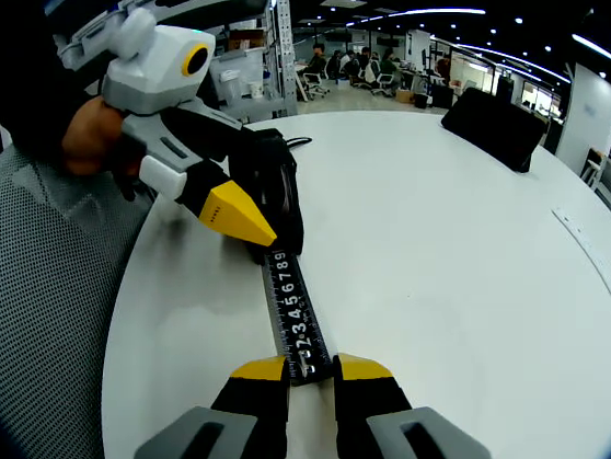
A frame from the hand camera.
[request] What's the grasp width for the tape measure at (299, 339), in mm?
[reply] 25 mm
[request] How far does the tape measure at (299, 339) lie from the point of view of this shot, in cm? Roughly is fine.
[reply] 12 cm
